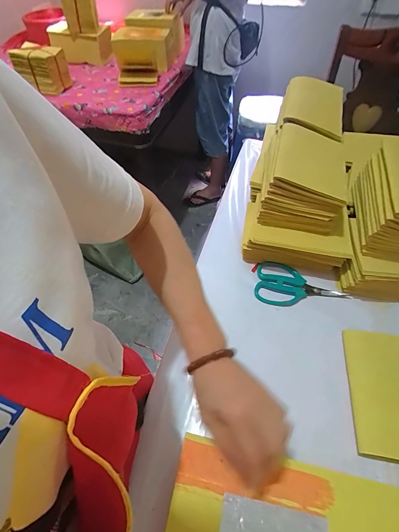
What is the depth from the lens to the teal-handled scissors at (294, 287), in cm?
46.9
